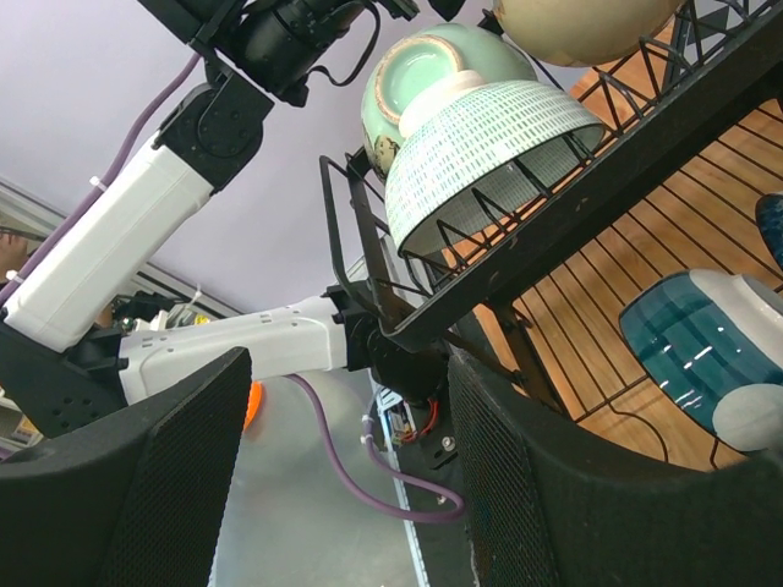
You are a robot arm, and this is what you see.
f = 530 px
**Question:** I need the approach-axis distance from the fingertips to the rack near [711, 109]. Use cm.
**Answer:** 9.5 cm

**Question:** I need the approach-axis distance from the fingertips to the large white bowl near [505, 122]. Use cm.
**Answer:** 10.6 cm

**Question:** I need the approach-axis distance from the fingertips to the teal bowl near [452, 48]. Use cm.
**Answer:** 20.7 cm

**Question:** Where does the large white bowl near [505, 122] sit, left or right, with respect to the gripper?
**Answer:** right

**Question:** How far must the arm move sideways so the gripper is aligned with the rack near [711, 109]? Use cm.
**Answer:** right: 13.2 cm

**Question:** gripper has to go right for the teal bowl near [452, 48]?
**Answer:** yes

